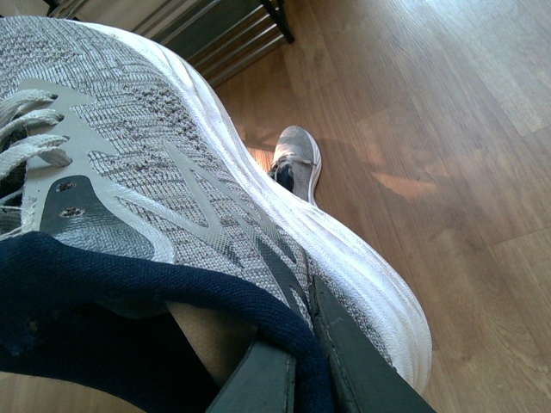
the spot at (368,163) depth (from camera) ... 634 mm
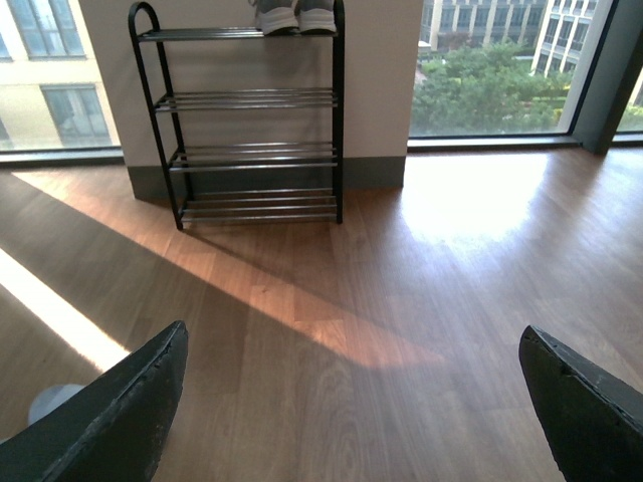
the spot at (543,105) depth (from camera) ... 1662 mm
